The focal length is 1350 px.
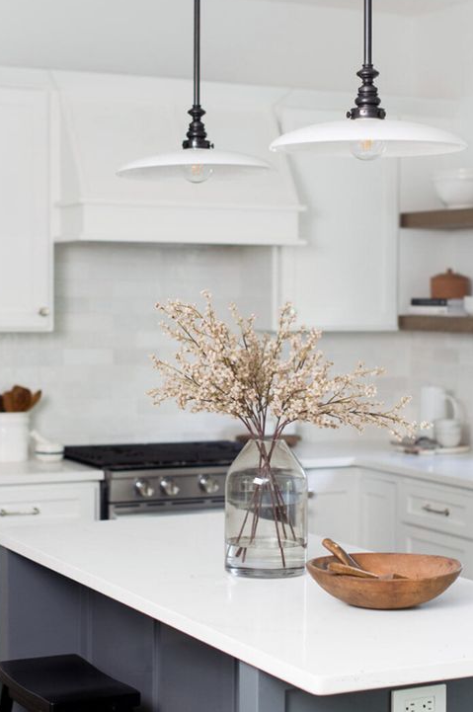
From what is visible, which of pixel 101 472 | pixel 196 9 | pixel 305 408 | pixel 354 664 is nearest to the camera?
pixel 354 664

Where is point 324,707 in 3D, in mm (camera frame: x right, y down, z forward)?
(172, 690, 2640)

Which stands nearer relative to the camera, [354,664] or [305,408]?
[354,664]

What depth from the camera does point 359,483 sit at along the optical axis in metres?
5.79

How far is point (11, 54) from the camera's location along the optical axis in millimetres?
5708

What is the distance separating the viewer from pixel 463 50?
243 inches

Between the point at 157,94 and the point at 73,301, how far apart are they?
3.18ft

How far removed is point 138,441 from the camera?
19.8 ft

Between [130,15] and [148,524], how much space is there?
2.80 meters

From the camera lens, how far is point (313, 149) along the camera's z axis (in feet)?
10.1

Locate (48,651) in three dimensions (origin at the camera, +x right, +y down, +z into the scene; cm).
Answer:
(-54, 84, 387)

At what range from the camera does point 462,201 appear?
5.85 m

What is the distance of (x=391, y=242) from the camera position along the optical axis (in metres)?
6.13

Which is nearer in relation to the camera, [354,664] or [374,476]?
[354,664]

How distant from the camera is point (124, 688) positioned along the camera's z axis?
3.37 meters

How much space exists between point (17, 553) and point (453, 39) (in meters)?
3.55

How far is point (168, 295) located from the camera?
20.0 ft

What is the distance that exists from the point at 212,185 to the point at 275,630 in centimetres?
317

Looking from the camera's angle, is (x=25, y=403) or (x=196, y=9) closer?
(x=196, y=9)

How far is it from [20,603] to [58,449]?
1664 mm

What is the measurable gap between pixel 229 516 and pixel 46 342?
275 centimetres

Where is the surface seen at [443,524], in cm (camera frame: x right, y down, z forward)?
(81, 66, 525)

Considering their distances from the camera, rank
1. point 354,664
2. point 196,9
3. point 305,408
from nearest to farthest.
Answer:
point 354,664 → point 305,408 → point 196,9
